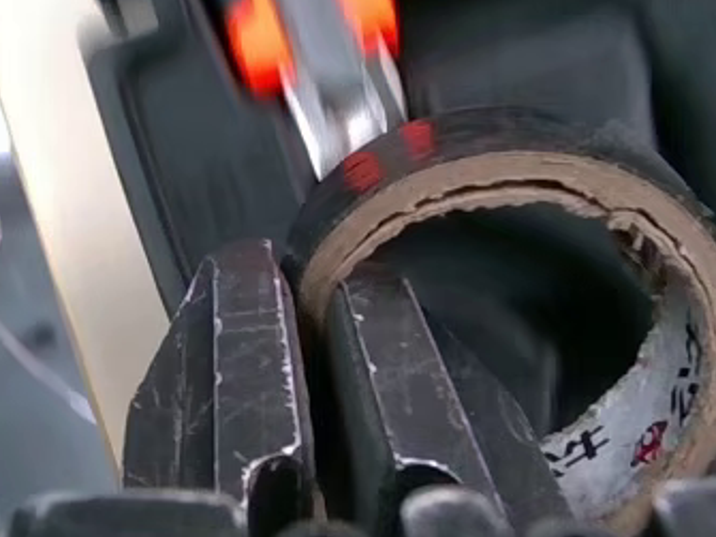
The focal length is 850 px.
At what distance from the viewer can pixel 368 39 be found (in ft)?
0.478

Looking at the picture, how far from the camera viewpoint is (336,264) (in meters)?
0.085

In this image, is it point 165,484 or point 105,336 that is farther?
point 105,336

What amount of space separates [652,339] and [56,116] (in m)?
0.114

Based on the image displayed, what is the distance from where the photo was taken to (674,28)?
146mm

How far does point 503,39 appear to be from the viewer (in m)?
0.150

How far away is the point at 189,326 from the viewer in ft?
0.249

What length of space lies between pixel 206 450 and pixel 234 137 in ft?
0.277

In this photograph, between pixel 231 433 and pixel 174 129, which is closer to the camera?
pixel 231 433

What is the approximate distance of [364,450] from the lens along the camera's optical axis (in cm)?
6.5

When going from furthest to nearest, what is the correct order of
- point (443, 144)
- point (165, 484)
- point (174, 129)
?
point (174, 129) → point (443, 144) → point (165, 484)

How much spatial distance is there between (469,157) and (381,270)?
0.049ft

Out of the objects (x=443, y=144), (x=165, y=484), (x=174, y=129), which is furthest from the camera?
(x=174, y=129)

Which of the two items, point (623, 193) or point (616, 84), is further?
point (616, 84)

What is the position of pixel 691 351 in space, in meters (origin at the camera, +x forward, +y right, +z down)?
(0.097, 0.035, 0.009)

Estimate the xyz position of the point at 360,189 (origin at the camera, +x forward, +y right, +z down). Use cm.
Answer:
(8.6, 0.0, -0.8)

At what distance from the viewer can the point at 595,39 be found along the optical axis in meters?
0.145

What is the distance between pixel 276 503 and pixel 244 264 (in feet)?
0.096

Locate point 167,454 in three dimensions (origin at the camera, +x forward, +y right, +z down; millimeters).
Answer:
(63, -14, 14)

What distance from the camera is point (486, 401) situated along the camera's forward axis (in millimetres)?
72

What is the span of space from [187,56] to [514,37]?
0.183ft

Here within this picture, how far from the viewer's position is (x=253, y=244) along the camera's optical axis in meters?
0.089
